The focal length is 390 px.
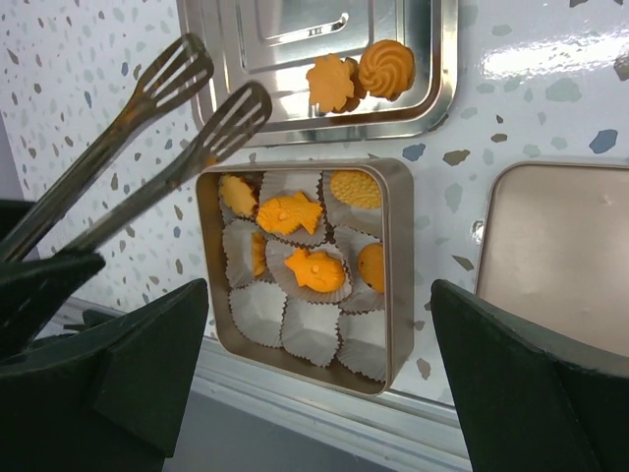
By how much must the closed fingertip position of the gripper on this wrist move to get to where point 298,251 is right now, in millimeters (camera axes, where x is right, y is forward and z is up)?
(-21, 218, 9)

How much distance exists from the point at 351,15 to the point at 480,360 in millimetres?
283

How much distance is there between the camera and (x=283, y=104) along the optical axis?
34.7 centimetres

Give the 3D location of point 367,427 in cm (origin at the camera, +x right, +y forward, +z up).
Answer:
(4.6, 39.2, -18.9)

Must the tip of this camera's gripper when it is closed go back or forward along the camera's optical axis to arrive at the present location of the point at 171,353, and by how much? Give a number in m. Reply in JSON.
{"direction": "back", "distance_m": 0.037}

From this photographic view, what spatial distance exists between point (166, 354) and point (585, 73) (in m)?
0.275

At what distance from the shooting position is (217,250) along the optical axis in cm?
37.9

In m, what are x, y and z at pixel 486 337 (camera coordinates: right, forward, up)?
(0.042, 0.100, -0.025)

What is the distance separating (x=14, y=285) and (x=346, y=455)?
1.156 feet

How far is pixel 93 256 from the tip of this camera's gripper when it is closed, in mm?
173

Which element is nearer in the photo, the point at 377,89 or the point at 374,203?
the point at 377,89

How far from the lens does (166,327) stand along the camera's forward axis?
10.9 centimetres

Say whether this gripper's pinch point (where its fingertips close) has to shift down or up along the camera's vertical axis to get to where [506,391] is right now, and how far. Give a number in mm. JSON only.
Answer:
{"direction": "down", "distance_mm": 17}

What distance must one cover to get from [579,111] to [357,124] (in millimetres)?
151

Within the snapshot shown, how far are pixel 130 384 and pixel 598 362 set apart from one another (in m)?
0.097

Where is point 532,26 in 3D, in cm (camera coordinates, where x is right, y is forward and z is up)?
(13.2, 24.1, 13.6)

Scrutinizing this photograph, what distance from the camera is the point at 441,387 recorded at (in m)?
0.339

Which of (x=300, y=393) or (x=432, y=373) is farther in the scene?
(x=300, y=393)

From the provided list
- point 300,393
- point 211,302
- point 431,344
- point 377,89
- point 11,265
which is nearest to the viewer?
point 11,265

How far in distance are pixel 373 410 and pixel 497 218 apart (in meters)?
0.226

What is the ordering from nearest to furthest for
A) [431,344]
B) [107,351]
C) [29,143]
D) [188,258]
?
[107,351]
[431,344]
[188,258]
[29,143]

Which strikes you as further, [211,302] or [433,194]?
[211,302]

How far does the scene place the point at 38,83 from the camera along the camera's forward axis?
540mm

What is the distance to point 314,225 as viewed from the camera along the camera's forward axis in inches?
13.46

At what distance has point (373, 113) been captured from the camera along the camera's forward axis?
0.305 meters

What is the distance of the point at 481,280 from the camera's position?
0.296m

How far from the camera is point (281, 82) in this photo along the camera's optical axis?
13.48 inches
